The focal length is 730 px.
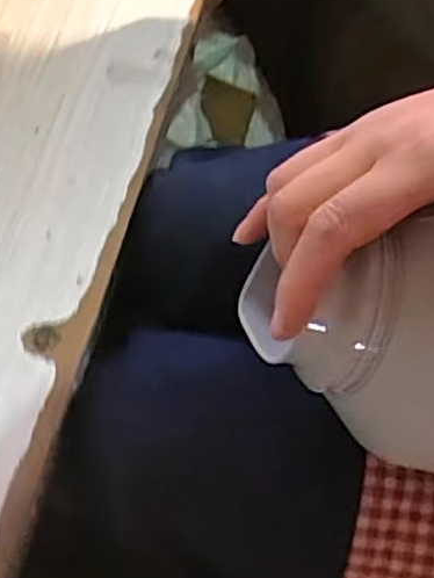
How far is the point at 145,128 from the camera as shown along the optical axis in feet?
1.397

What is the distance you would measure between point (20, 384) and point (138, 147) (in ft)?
0.495

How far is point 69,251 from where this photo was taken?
400 millimetres

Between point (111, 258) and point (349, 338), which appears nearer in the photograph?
point (349, 338)

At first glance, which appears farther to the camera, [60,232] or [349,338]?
[60,232]

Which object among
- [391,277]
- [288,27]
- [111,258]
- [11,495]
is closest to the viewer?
[391,277]

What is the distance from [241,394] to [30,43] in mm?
247

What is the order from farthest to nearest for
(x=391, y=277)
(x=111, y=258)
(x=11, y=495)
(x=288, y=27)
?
(x=288, y=27) > (x=111, y=258) > (x=11, y=495) > (x=391, y=277)

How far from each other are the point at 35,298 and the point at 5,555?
0.415 feet

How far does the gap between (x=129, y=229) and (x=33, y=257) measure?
56 millimetres

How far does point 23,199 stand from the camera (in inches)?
16.15

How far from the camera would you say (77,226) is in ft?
1.330

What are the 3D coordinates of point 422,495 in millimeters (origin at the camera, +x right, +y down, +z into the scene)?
(94, 95, 378)

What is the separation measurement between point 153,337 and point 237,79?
21.55 inches

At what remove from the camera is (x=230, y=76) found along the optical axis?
87.4 cm

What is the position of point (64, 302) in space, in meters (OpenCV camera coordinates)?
(-0.083, 0.007, 0.392)

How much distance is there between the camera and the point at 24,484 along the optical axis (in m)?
0.368

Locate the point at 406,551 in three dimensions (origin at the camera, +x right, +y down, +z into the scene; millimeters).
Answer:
(85, 120, 376)

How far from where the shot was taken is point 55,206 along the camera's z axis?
1.340ft

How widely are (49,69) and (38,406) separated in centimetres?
20.4

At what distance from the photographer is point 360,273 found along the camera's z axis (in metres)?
0.313

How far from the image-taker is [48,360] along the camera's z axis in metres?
0.382

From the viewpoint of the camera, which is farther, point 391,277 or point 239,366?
point 239,366
